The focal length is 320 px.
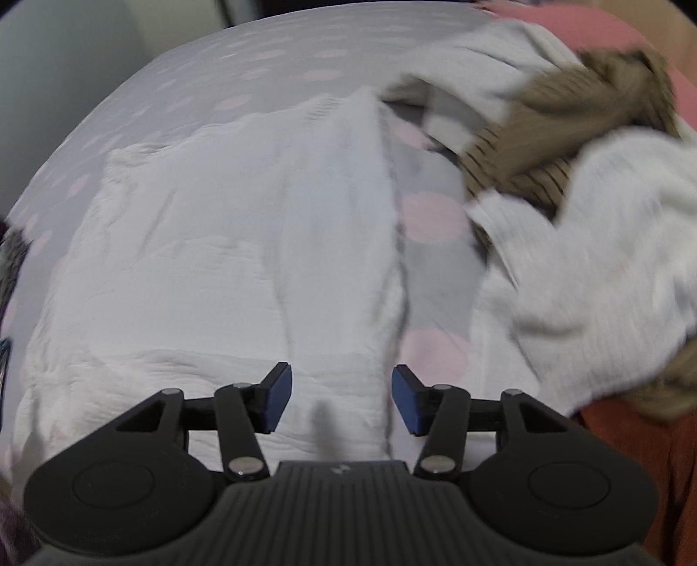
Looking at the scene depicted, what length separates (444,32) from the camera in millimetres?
636

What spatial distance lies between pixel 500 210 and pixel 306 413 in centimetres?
19.7

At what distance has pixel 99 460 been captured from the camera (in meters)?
0.05

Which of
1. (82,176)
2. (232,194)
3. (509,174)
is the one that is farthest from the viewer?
(82,176)

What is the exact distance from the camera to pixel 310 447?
0.611 feet

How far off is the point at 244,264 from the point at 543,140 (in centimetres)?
27.5

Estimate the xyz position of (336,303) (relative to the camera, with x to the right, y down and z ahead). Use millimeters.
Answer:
(-6, 8, 261)

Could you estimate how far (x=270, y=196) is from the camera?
338 mm

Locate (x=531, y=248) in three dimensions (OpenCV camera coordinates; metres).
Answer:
(0.129, -0.031, 0.198)

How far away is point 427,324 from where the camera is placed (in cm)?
24.1

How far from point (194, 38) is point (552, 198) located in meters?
2.68

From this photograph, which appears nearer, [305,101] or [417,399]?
[417,399]

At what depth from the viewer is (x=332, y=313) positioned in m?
0.26

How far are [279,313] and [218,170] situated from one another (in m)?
0.24

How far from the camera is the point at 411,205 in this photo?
30.6cm

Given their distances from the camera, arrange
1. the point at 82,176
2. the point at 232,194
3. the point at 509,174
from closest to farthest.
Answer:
1. the point at 509,174
2. the point at 232,194
3. the point at 82,176

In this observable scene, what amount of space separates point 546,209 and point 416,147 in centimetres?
20.3

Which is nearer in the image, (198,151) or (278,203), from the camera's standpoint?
(278,203)

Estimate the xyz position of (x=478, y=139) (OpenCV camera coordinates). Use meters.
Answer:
(0.124, -0.144, 0.261)

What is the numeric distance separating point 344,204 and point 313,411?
203 millimetres

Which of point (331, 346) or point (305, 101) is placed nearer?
point (331, 346)

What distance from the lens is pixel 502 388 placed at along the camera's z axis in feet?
0.66

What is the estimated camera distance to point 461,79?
0.27 m
